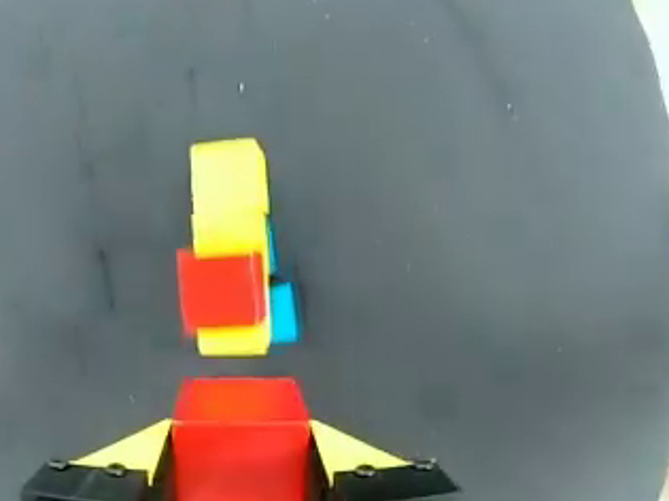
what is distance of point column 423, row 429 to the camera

287 millimeters

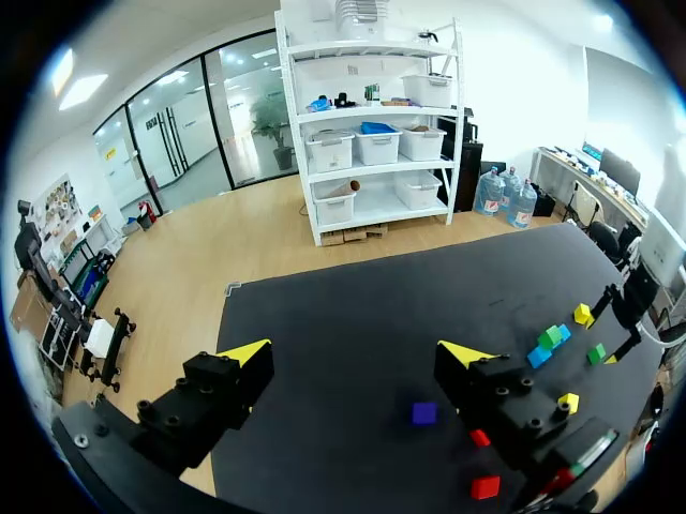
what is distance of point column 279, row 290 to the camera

441 millimeters

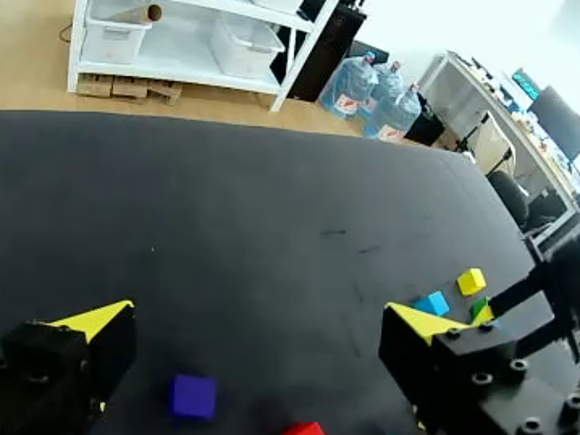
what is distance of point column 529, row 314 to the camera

547 millimeters

